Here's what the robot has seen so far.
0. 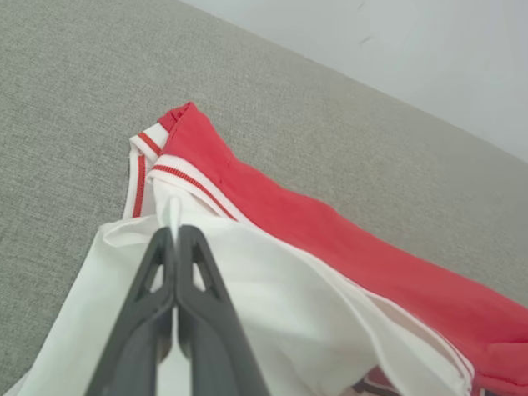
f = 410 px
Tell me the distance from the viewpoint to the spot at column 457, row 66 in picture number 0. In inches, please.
Roughly 26.2 inches.

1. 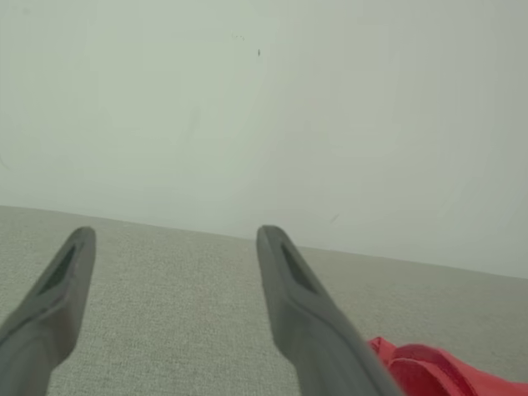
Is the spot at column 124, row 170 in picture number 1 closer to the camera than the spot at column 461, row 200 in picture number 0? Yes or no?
No.

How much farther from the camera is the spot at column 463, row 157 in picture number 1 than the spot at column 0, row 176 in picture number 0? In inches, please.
23.7 inches.

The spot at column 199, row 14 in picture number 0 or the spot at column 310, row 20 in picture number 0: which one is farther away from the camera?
The spot at column 310, row 20 in picture number 0.

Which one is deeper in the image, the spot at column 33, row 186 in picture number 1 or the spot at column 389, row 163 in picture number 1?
The spot at column 389, row 163 in picture number 1.

